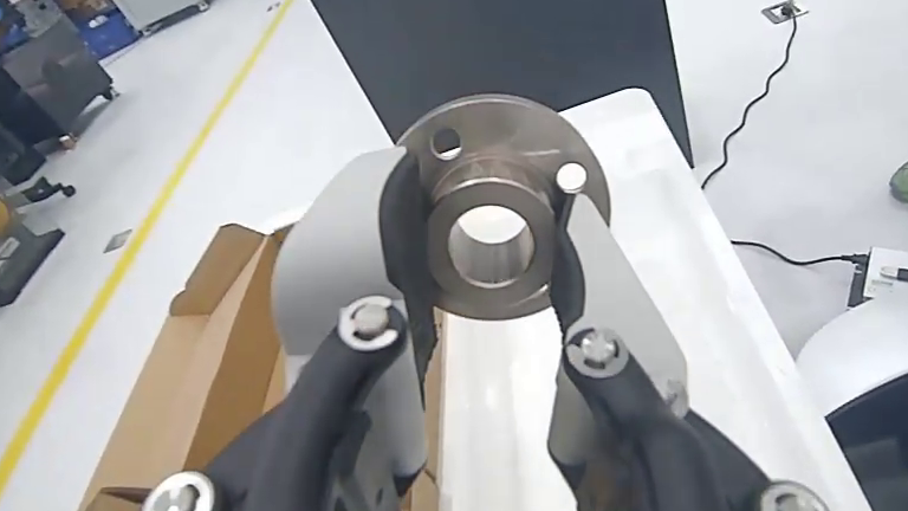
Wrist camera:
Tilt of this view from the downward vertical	49 deg
